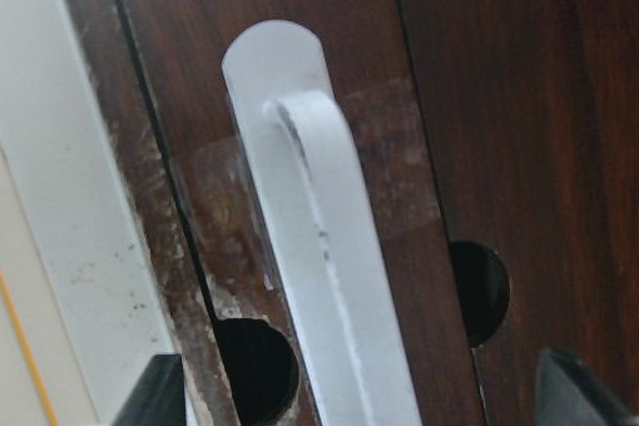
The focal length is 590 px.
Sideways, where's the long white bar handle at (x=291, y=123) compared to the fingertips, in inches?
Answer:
0.7 in left
